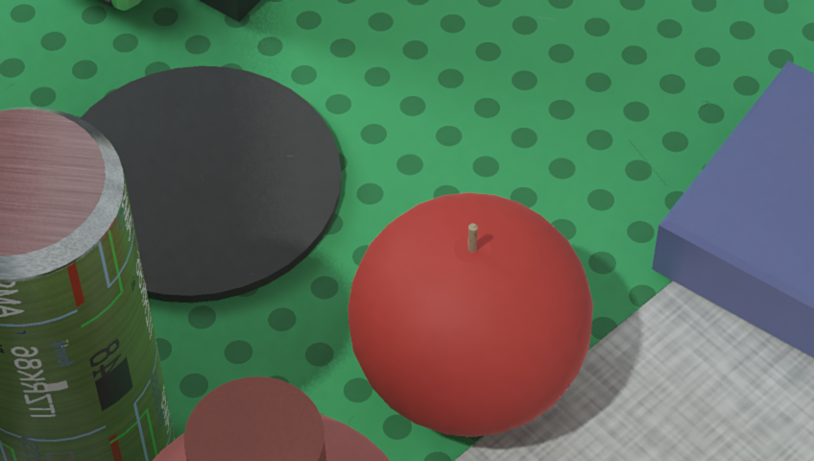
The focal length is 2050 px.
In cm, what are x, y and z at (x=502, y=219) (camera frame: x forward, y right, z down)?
(57.5, 2.7, -0.3)

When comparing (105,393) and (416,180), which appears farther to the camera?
(416,180)

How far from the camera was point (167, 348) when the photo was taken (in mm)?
626

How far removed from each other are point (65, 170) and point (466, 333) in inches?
4.89

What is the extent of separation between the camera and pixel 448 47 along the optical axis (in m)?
0.697

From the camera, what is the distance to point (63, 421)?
0.536 meters

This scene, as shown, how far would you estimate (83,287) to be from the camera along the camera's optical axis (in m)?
0.496

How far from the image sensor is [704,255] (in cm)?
61.8

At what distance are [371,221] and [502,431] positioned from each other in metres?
0.100

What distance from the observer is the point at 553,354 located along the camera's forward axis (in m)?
0.568

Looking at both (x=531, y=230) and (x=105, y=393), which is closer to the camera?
(x=105, y=393)

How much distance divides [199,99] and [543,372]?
17.5 centimetres

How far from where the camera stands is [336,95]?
685 millimetres

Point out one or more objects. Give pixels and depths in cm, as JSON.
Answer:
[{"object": "coaster", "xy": [220, 178], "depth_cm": 65.9}]

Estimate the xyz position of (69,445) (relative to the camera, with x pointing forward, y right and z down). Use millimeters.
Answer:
(545, -90, 57)

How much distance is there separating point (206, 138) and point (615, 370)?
15.5 centimetres

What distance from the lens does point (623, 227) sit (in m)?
0.652
